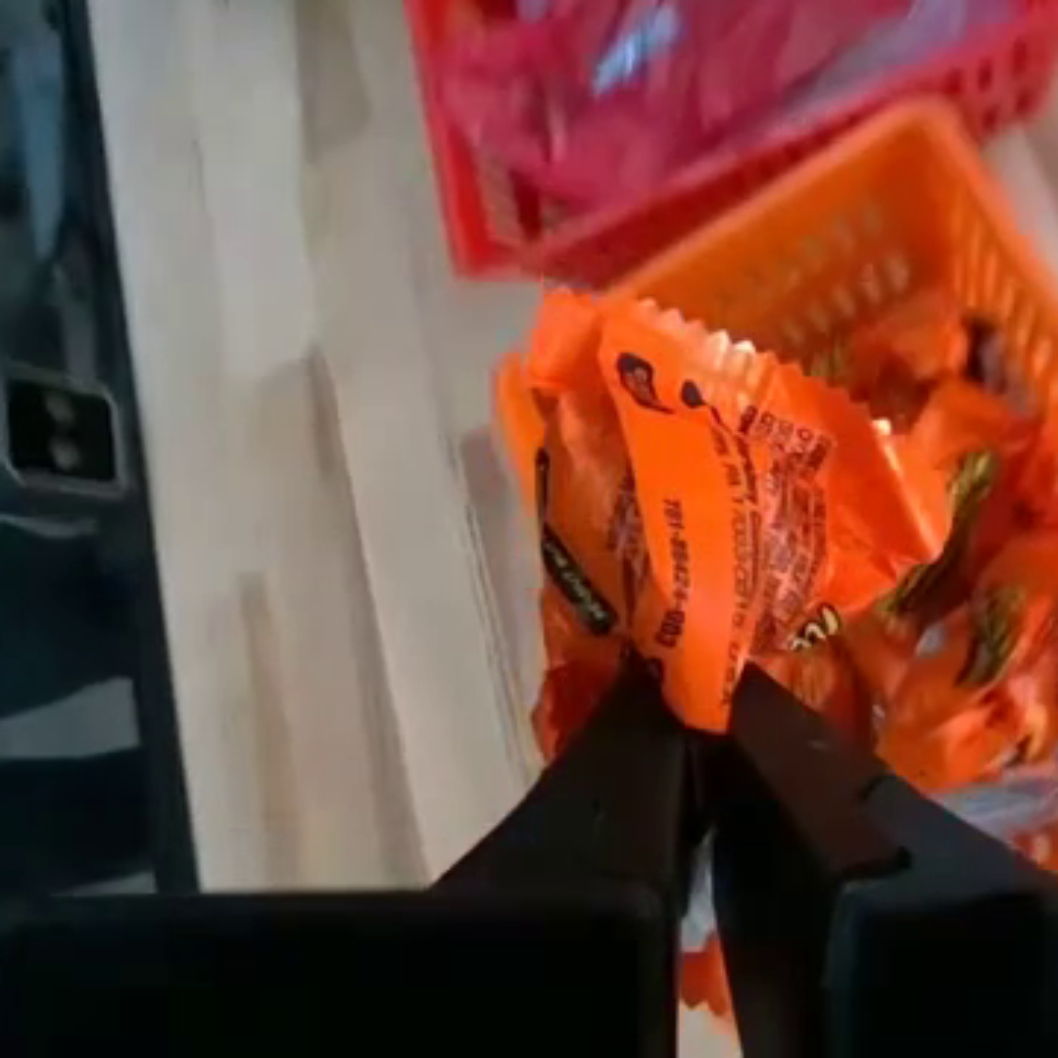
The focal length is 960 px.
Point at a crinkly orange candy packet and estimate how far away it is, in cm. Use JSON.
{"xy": [730, 527], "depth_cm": 9.0}
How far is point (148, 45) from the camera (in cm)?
40.3
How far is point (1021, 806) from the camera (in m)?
0.188
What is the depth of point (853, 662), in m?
0.202
